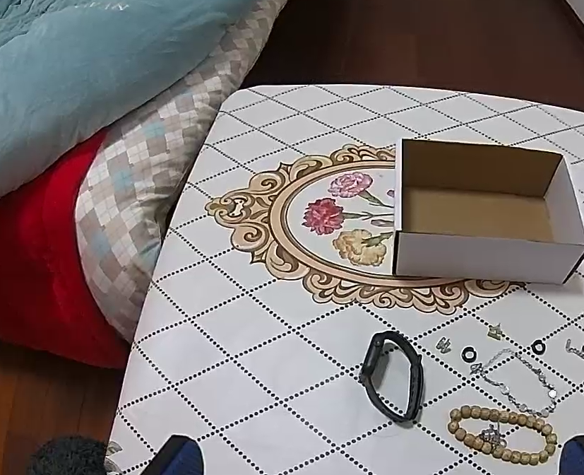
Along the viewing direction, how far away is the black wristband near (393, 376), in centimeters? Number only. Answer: 34.5
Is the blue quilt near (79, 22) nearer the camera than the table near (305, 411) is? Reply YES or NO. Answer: NO.
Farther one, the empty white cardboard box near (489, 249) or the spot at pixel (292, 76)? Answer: spot at pixel (292, 76)
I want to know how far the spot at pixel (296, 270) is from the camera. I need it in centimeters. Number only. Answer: 42.2
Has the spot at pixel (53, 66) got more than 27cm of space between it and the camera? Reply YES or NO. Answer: YES.
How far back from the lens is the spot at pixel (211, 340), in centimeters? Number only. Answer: 39.3
